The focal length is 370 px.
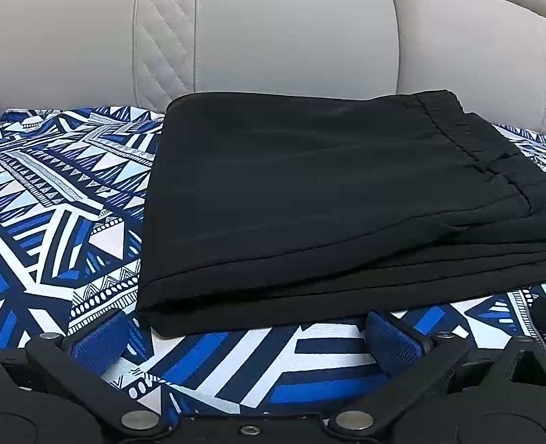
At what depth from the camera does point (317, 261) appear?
15.8 centimetres

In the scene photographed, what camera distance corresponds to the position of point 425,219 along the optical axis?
0.174 m

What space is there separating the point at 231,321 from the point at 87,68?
1.452ft

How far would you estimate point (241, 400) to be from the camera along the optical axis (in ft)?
0.407

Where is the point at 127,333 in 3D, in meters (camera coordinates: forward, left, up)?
(0.131, 0.057, -0.044)

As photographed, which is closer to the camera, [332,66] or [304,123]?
[304,123]

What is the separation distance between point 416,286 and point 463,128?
201 millimetres

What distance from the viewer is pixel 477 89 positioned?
1.587 ft

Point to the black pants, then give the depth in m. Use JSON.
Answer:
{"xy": [330, 206], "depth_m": 0.187}

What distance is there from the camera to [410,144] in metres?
0.265

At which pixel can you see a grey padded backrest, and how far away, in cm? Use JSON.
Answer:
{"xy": [252, 25], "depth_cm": 42.9}

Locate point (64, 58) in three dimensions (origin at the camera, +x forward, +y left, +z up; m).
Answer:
(0.417, 0.289, 0.233)

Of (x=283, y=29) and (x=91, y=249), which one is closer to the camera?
(x=91, y=249)

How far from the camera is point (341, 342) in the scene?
149mm

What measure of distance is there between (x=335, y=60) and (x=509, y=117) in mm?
313

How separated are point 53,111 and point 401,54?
0.514 meters

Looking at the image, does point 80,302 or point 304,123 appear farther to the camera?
point 304,123

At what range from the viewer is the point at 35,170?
272mm

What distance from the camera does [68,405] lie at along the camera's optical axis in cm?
5.7
